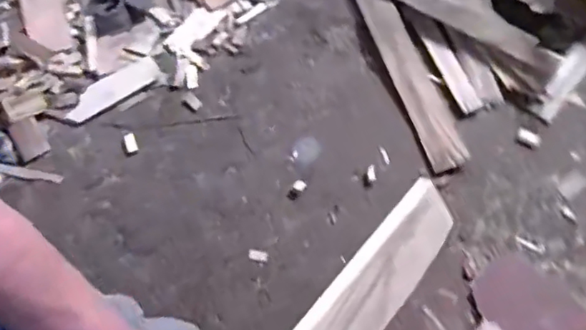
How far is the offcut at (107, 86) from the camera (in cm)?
172.3
